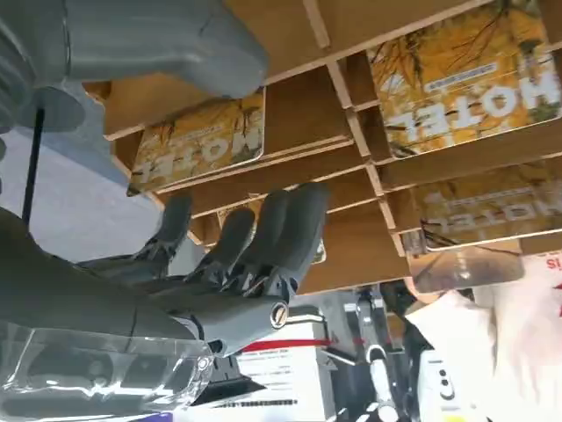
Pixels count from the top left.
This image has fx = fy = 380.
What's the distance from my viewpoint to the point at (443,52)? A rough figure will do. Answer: 14 cm
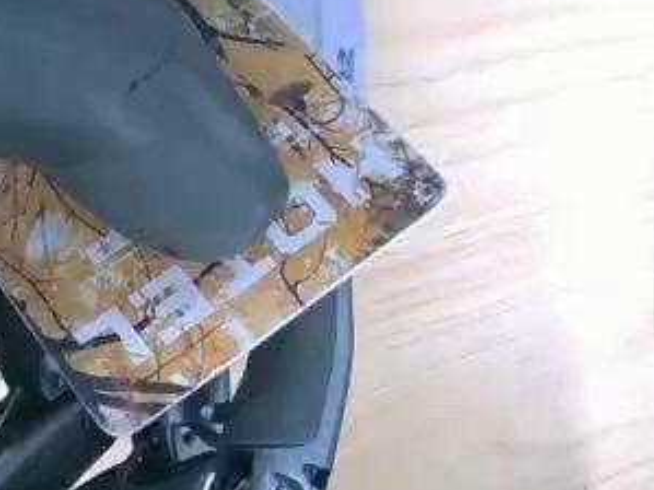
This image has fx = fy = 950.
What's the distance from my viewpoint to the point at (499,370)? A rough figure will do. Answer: 33 cm
